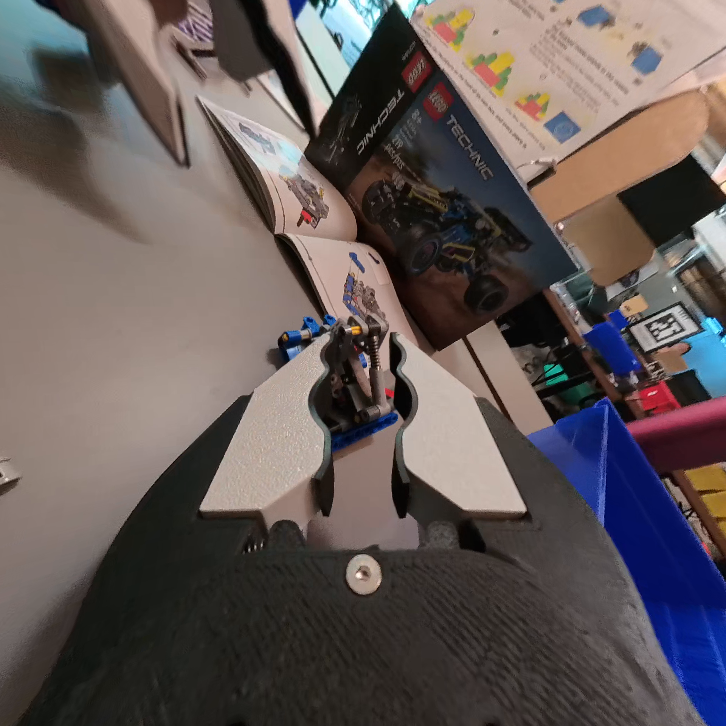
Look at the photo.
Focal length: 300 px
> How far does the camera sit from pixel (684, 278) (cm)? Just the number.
478
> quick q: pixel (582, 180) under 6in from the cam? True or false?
false
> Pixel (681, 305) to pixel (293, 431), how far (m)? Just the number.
2.78
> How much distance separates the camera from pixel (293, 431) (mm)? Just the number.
81
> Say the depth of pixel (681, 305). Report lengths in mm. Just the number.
1929
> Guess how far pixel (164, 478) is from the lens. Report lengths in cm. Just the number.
7
